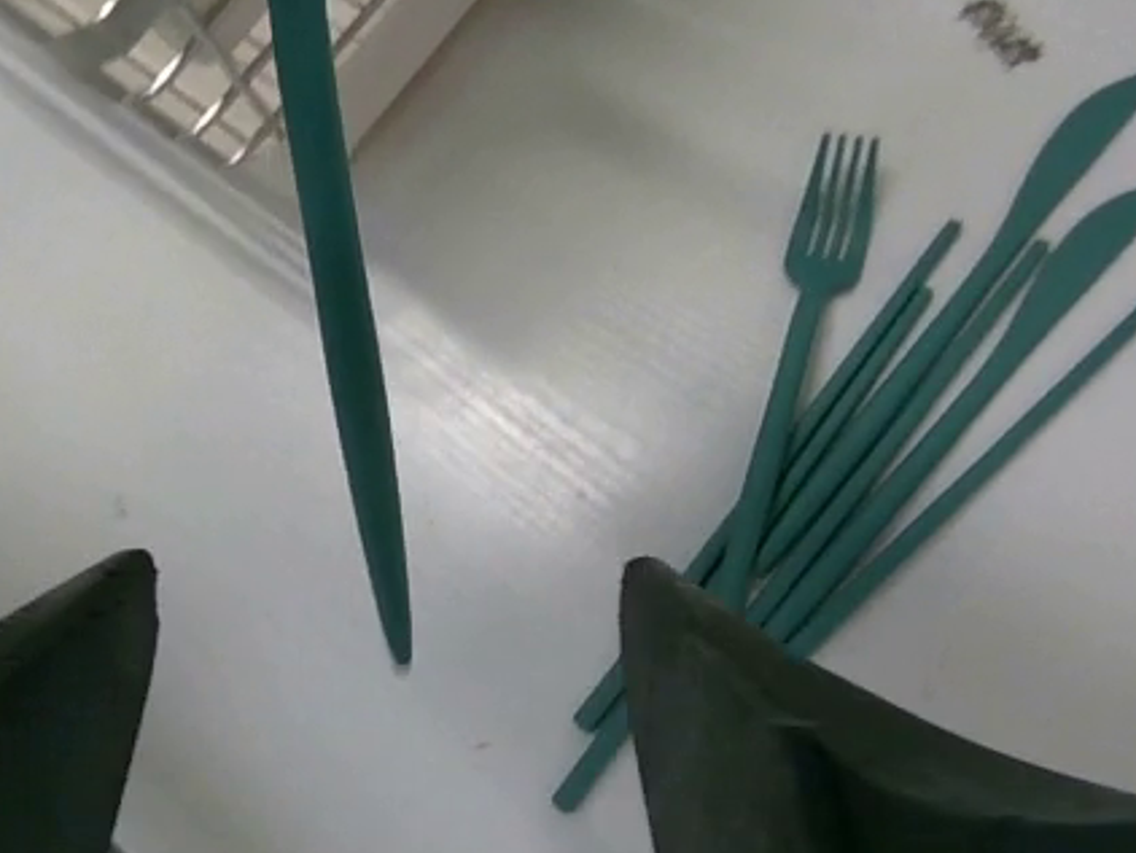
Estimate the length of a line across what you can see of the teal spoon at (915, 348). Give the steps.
True size ≈ 17.6 cm
Edges: (761, 544), (1128, 79)
Apparent size = √((1128 − 761)² + (544 − 79)²) = 592 px
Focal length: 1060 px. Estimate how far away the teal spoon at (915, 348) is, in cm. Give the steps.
Distance = focal length × true size ÷ apparent size = 1060 × 17.6 ÷ 592 = 31.5 cm
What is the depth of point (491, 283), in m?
0.366
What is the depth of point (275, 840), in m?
0.337
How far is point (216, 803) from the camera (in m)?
0.348
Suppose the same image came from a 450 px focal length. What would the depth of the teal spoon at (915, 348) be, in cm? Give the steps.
Distance = focal length × true size ÷ apparent size = 450 × 17.6 ÷ 592 = 13.4 cm
